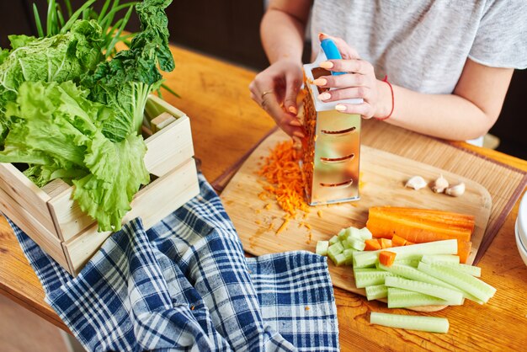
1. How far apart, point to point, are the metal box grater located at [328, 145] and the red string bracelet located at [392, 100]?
Close to 0.145m.
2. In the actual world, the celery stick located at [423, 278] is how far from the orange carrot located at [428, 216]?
About 0.105m, straight-line.
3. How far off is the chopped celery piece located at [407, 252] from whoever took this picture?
Maybe 0.950m.
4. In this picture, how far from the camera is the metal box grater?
It's roughly 0.985m from the lens.
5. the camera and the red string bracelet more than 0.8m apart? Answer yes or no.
Yes
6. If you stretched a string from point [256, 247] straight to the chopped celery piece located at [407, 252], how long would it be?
Close to 0.189m.
